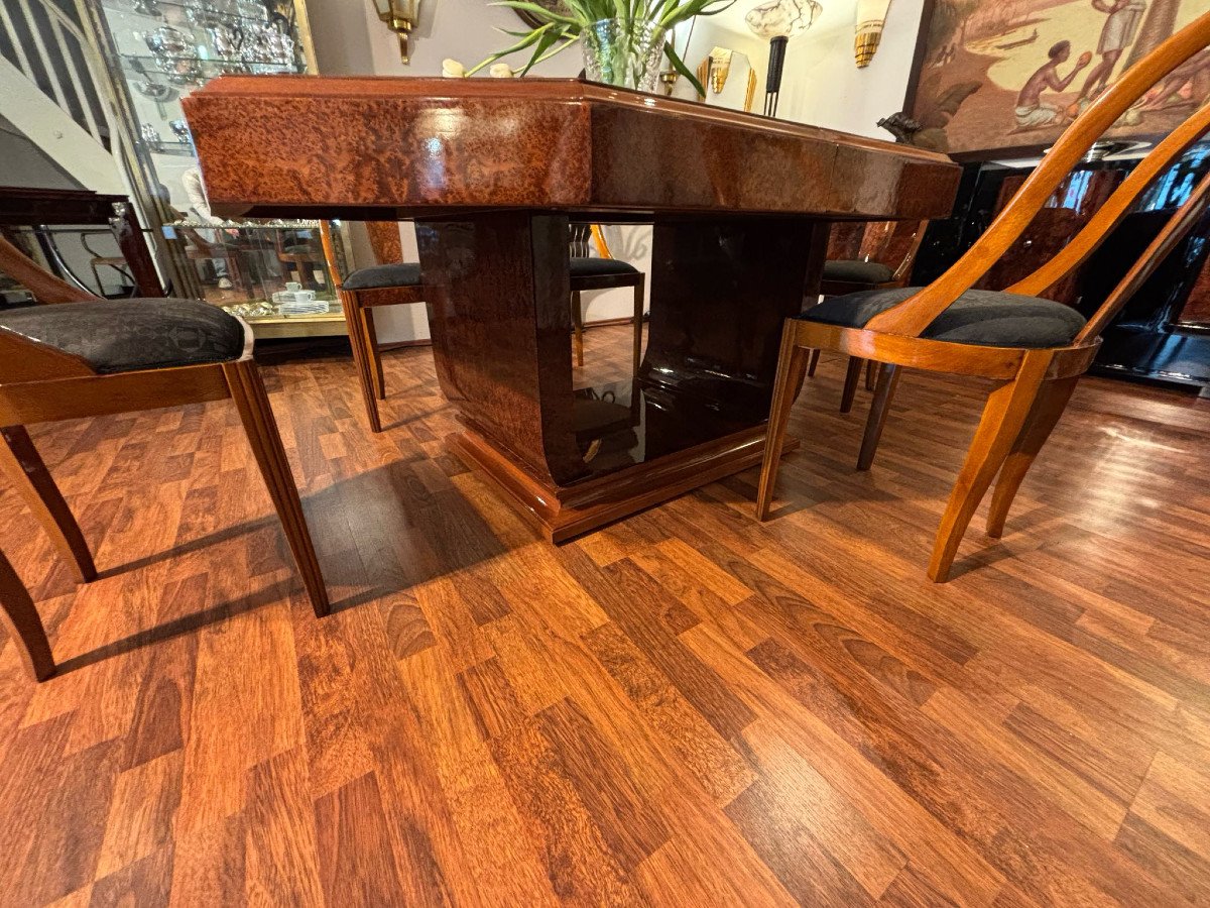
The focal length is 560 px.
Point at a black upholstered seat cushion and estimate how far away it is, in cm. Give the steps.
Location: (964, 316)
Opposite edges: (805, 311), (1083, 326)
Size in the image = √((1083 - 805)² + (326 - 311)²) = 278 px
Actual size ≈ 53.5 cm
Depth = focal length × actual size / size in the image = 560 × 53.5 / 278 = 107.8 cm
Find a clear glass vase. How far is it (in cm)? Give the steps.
Location: (623, 53)
Opposite edges: (581, 42), (660, 62)
Size in the image = √((660 - 581)² + (62 - 42)²) = 81 px
Actual size ≈ 19.2 cm
Depth = focal length × actual size / size in the image = 560 × 19.2 / 81 = 132.7 cm
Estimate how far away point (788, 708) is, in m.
0.990
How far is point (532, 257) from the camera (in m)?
1.188
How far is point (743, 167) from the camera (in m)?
0.938
